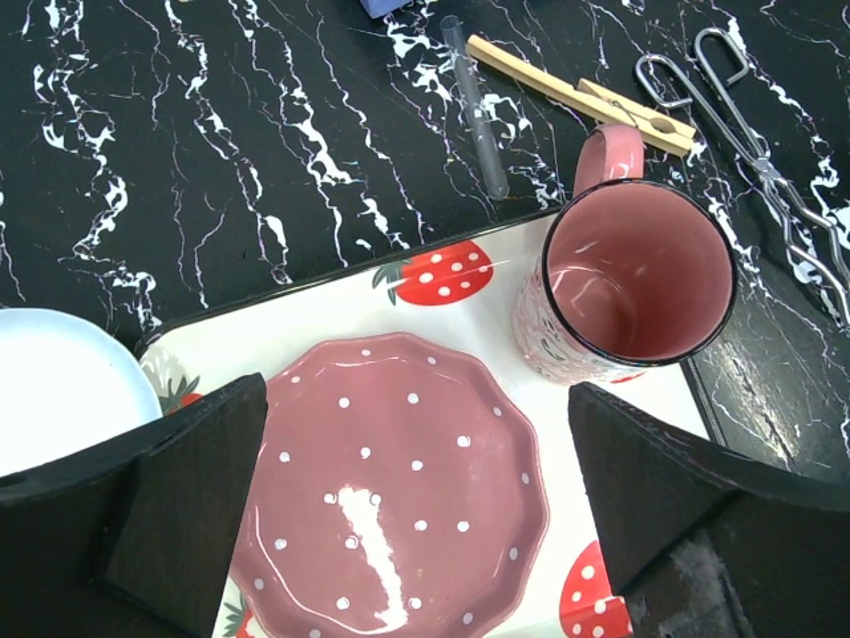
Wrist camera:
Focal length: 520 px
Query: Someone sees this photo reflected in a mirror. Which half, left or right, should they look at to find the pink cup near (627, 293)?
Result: left
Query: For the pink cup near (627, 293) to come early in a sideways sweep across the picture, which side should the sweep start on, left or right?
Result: right
